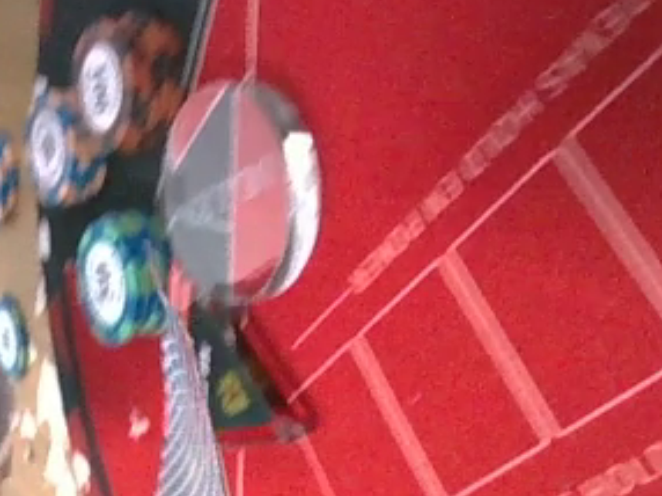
**What's the depth of the spot at column 209, row 330 in this frame?
a. 0.16 m
b. 0.27 m**
b

**Depth to the spot at column 109, row 40, please.
a. 0.55 m
b. 0.27 m**
b

**From the spot at column 376, row 61, how far is the spot at column 406, row 242?
a. 0.04 m
b. 0.02 m**
a

**Does the spot at column 336, row 10 fall at a range of less than 0.4 m from the camera?
a. No
b. Yes**
b

**Which is nearer to us in this shot, the spot at column 376, row 61 or the spot at column 47, row 42?
a. the spot at column 376, row 61
b. the spot at column 47, row 42**
a

